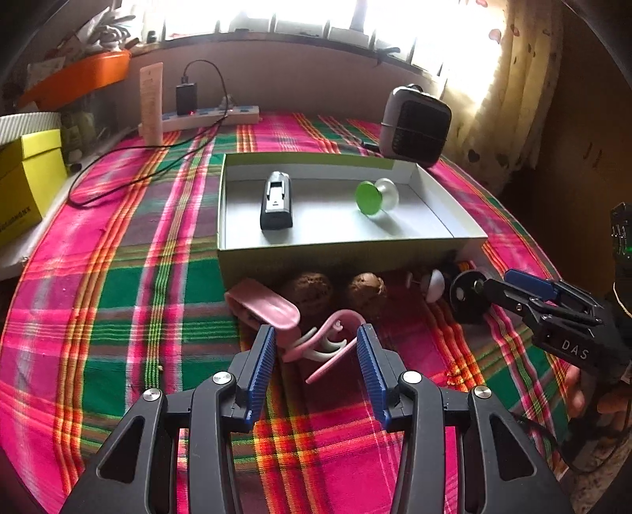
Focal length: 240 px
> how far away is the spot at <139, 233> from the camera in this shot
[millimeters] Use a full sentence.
The camera is separated from the spot at <139, 233> by 175 mm.
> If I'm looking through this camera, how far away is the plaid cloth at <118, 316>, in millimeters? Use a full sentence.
From where the picture was taken, the plaid cloth at <118, 316> is about 123 mm away.
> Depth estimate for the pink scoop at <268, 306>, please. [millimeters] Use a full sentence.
The camera sees the pink scoop at <268, 306> at a depth of 127 mm.
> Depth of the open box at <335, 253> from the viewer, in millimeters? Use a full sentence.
The camera sees the open box at <335, 253> at a depth of 156 mm.
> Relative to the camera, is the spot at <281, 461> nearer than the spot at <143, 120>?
yep
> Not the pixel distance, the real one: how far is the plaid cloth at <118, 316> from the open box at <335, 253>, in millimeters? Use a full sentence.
The segment joining the plaid cloth at <118, 316> and the open box at <335, 253> has a length of 156 mm.
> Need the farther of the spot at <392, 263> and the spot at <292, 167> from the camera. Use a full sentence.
Between the spot at <392, 263> and the spot at <292, 167>, the object deeper in the scene is the spot at <292, 167>.
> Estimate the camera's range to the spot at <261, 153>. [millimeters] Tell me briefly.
The scene depth at the spot at <261, 153> is 229 mm.
